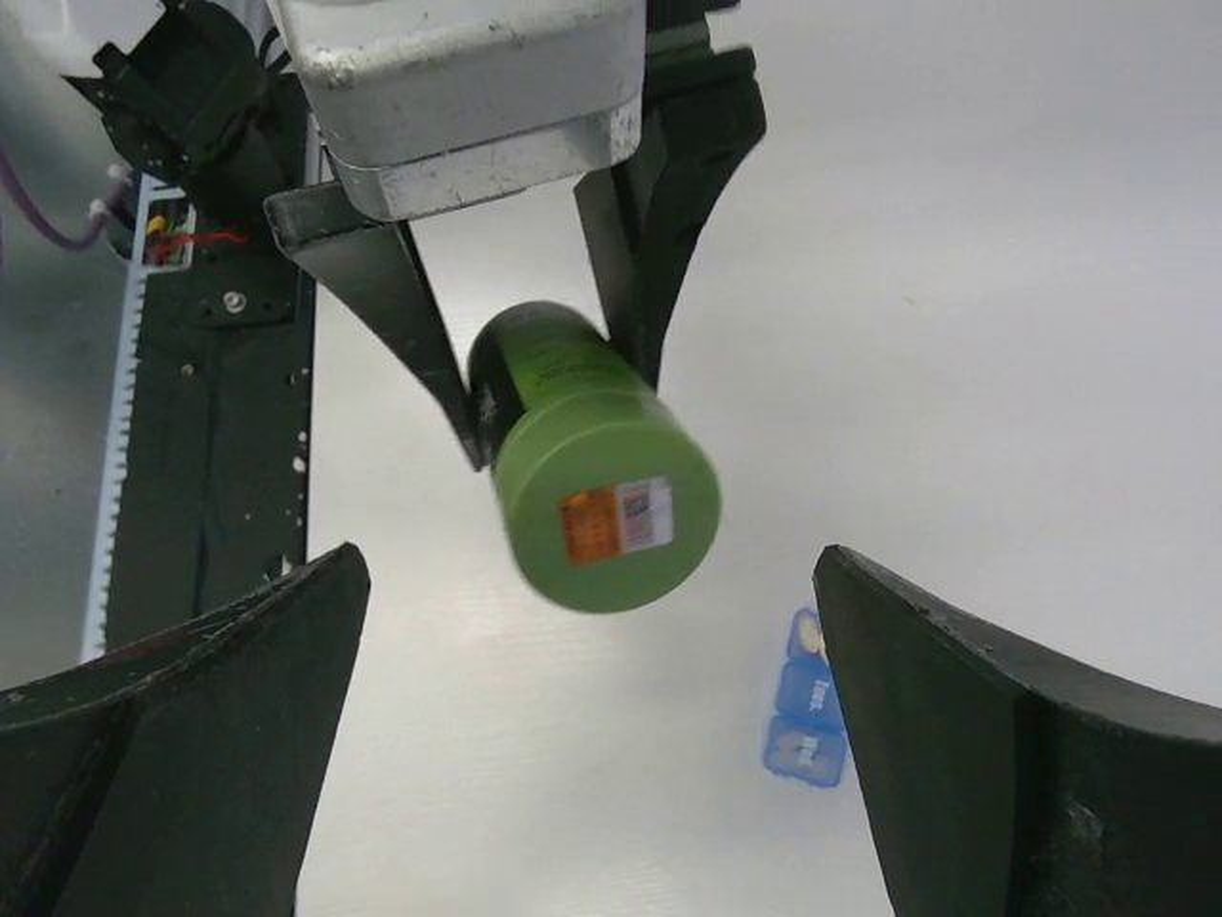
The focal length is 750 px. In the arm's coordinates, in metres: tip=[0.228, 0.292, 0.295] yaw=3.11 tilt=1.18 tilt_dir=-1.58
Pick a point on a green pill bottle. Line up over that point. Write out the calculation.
Green pill bottle: pixel (608, 495)
Going straight down, the gripper lands at: (596, 583)
Offset right in the image ≈ 0.002 m
Offset up in the image ≈ 0.016 m
Image right, in the arm's axes = (cos(yaw), sin(yaw)) = (cos(3.11), sin(3.11)) = (-1.000, 0.032)
Image up, in the arm's axes = (-sin(yaw), cos(yaw)) = (-0.032, -1.000)
Move = offset right × image right + offset up × image up = 0.002 × (-1.000, 0.032) + 0.016 × (-0.032, -1.000) = (-0.003, -0.016) m
Goal = tip + move = (0.228, 0.292) + (-0.003, -0.016) = (0.225, 0.276) m
Distance to move = √((-0.003)² + (-0.016)²) = 0.016 m
Lined up to begin with (within 0.02 m)? 0.016 < 0.02, so yes
